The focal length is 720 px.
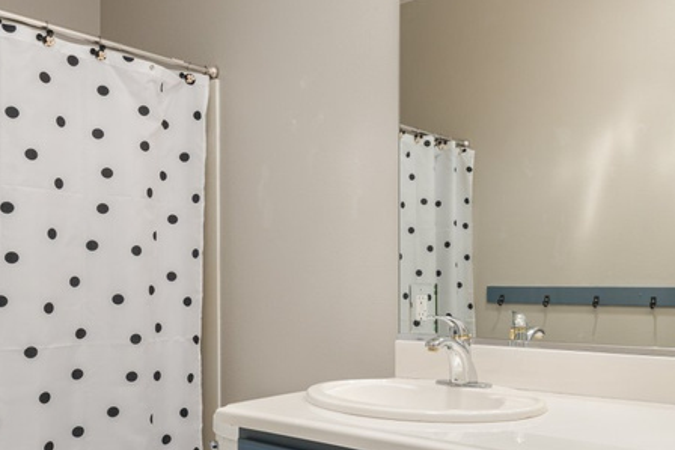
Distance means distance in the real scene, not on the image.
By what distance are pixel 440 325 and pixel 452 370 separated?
0.20m

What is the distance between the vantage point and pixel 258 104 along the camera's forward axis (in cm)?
239

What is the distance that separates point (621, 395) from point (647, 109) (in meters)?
0.62

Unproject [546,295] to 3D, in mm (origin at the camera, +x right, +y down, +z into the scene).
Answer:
(499, 168, 1648)

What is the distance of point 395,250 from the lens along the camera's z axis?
6.39ft

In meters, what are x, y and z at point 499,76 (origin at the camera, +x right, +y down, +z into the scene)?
(0.41, -0.36, 1.77)

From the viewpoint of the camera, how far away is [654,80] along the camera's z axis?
147 cm

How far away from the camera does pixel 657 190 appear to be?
1.46 metres

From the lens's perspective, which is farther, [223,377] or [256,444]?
[223,377]

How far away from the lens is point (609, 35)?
156 cm

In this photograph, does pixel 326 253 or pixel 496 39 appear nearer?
pixel 496 39

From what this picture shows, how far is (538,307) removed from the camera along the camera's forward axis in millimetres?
1660

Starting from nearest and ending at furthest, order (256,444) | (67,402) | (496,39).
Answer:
1. (256,444)
2. (496,39)
3. (67,402)

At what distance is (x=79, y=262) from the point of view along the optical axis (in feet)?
7.12

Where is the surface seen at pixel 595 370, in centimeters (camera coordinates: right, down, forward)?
(58, 33, 152)

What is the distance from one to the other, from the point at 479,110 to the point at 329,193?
0.55 meters

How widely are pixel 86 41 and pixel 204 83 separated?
1.13 feet

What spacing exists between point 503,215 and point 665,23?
1.85ft

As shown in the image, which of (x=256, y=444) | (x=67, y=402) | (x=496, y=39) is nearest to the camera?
(x=256, y=444)

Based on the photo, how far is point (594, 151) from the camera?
156cm

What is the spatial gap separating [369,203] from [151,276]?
2.43ft

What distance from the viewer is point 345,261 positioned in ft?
6.83

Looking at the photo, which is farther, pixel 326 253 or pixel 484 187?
pixel 326 253
